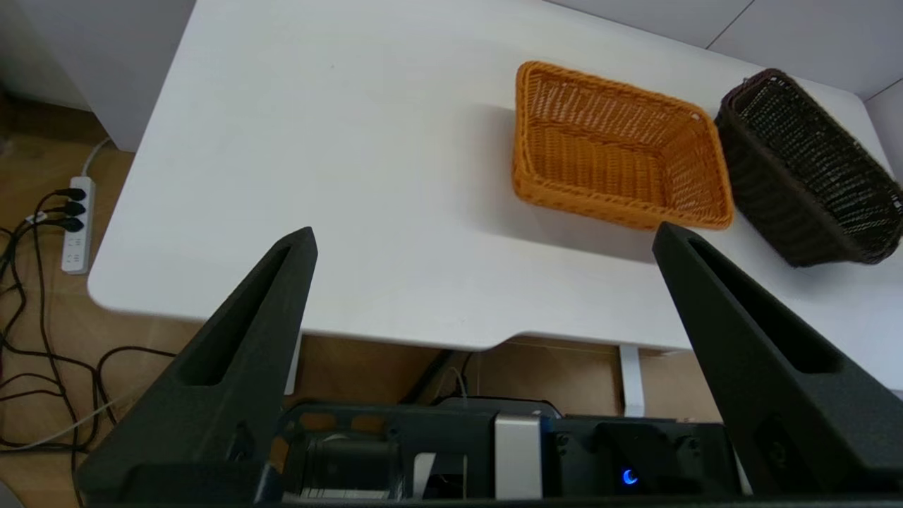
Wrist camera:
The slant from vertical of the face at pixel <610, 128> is 13°.
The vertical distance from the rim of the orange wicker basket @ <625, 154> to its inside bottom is 8.9 centimetres.
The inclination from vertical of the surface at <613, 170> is 88°.
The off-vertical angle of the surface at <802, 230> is 17°.
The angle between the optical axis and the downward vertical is 28°.
